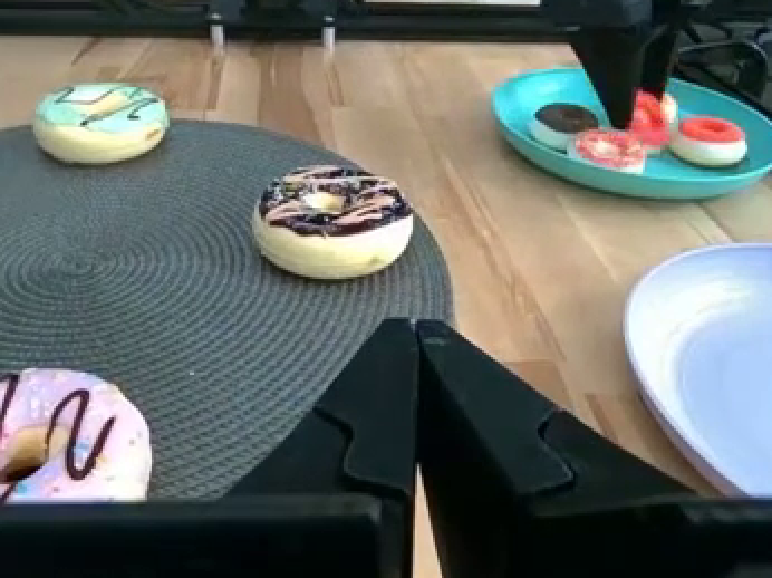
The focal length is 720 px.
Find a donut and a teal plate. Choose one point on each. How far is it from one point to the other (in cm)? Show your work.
Donut: pixel (331, 224), depth ≈ 36.6 cm
Teal plate: pixel (674, 179), depth ≈ 44.4 cm
Gap across the image ≈ 21.2 cm
Depth gap = 44.4 - 36.6 = 7.8 cm
Distance = √(gap across the image² + depth gap²) = √(21.2² + 7.8²) = 22.6 cm
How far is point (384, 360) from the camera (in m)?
0.087
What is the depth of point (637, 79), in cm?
46.0
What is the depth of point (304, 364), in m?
0.319
